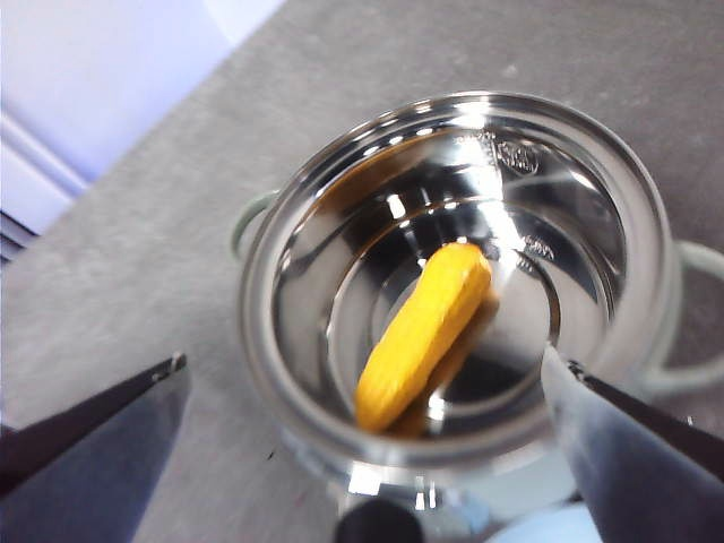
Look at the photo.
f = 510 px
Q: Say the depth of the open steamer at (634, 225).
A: 9.9 inches
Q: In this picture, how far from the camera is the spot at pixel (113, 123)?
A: 50.2 inches
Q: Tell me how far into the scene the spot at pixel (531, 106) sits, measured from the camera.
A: 11.7 inches
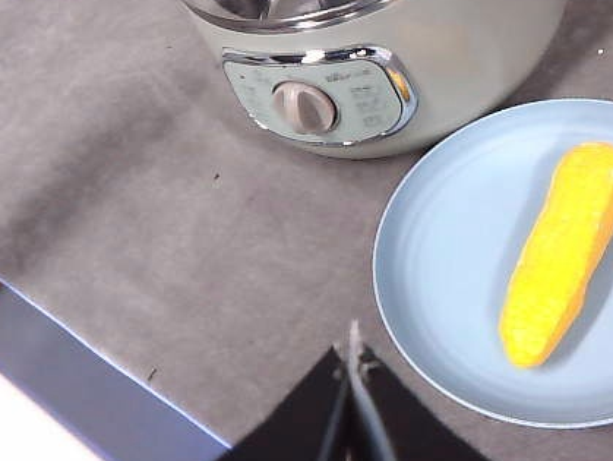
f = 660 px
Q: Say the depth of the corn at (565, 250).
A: 13.1 inches
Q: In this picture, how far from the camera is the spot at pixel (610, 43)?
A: 17.1 inches
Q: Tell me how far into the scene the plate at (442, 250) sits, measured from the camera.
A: 15.7 inches
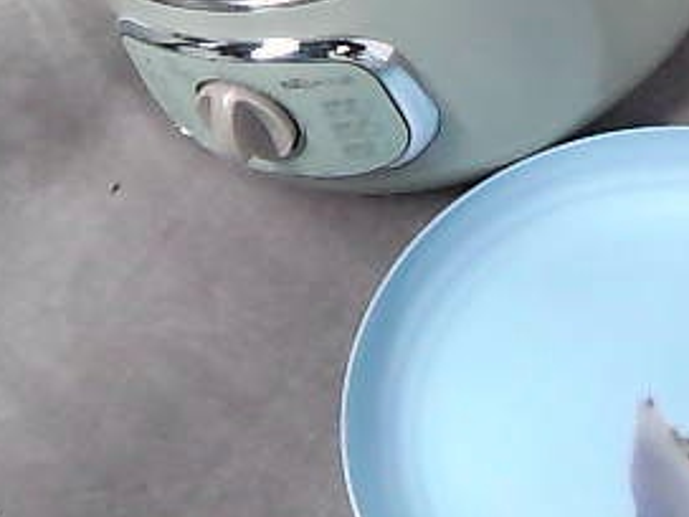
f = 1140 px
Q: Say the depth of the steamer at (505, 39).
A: 14.6 inches
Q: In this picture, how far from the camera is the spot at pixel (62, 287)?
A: 20.0 inches
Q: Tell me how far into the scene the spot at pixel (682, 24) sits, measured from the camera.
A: 16.6 inches
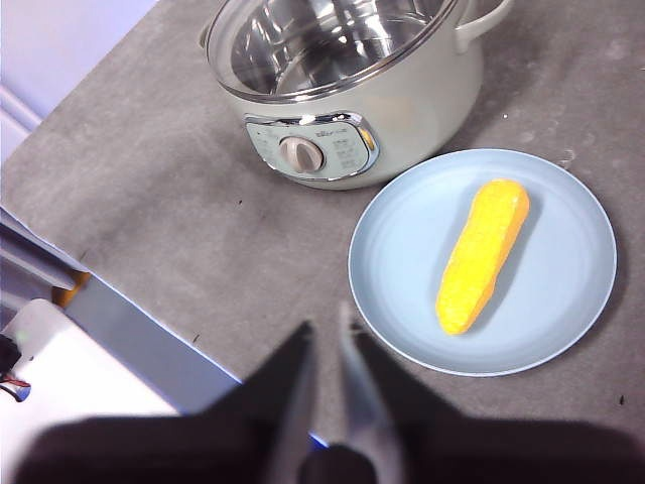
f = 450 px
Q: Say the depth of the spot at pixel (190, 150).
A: 23.0 inches
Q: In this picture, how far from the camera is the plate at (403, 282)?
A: 15.2 inches
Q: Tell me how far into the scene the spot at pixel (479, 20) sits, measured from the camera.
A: 13.6 inches
